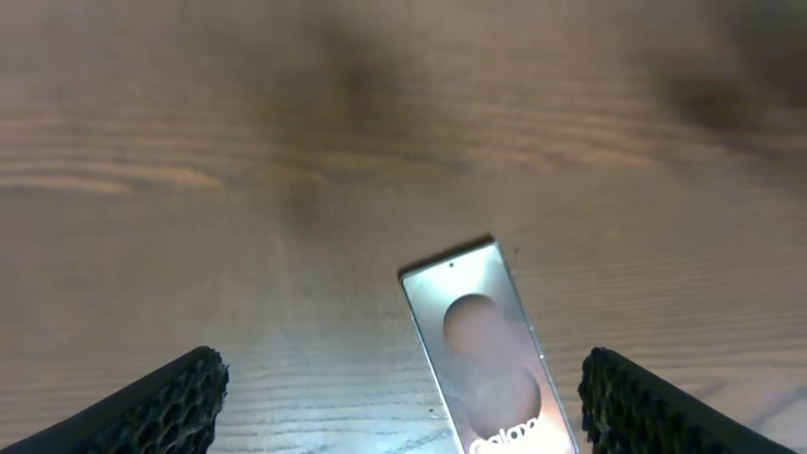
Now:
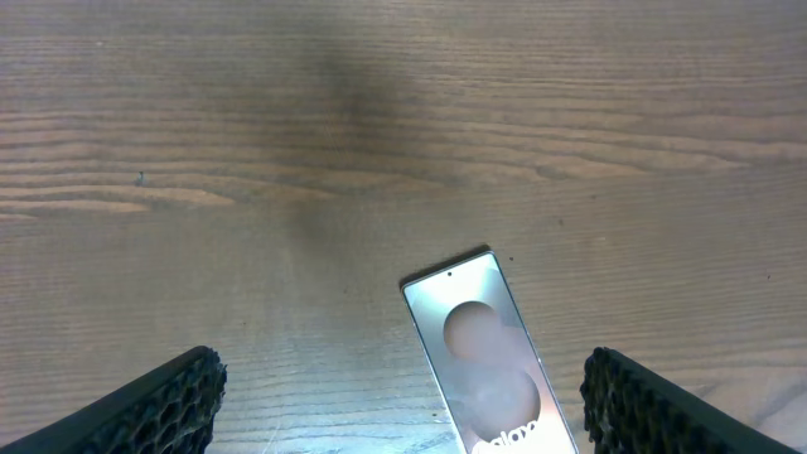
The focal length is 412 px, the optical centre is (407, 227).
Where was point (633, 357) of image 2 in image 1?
[632, 357]
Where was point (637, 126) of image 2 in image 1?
[652, 113]
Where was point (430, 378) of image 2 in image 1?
[428, 374]
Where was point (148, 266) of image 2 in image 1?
[131, 250]
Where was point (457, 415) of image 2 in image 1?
[454, 412]
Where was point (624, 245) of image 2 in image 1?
[633, 238]
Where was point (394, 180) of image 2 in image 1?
[394, 165]
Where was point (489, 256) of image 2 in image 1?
[493, 247]
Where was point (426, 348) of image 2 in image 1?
[425, 342]
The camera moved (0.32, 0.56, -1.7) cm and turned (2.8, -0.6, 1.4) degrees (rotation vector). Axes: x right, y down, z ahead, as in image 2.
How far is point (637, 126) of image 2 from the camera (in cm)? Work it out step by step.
Match in image 1: (652, 113)
Lens distortion: small
Without the rotation = (652, 113) rotated by (-2.8, 0.6, -1.4) degrees = (652, 128)
Parallax in x = 652 − 637 = 15 px
Pixels from centre = 652 − 407 = 245 px
Depth = (focal length × move right − pixels from centre × move ahead) ÷ parallax = (412 × 0.32 − 245 × (-1.7)) ÷ 15 = (131.84 − (-416.5)) ÷ 15 = 548.34 ÷ 15 = 36.6 cm
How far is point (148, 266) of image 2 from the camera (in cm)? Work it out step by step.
Match in image 1: (131, 250)
Lens distortion: small
Without the rotation = (131, 250) rotated by (-2.8, 0.6, -1.4) degrees = (137, 277)
Parallax in x = 137 − 148 = -11 px
Pixels from centre = 137 − 407 = -270 px
Depth = (focal length × move right − pixels from centre × move ahead) ÷ parallax = (412 × 0.32 − (-270) × (-1.7)) ÷ (-11) = (131.84 − 459) ÷ (-11) = -327.16 ÷ (-11) = 29.7 cm
